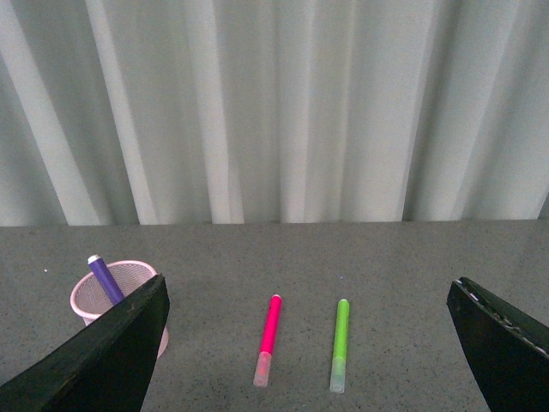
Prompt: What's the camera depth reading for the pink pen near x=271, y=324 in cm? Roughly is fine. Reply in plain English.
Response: Around 44 centimeters.

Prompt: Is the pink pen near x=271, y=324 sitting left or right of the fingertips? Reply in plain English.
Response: Left.

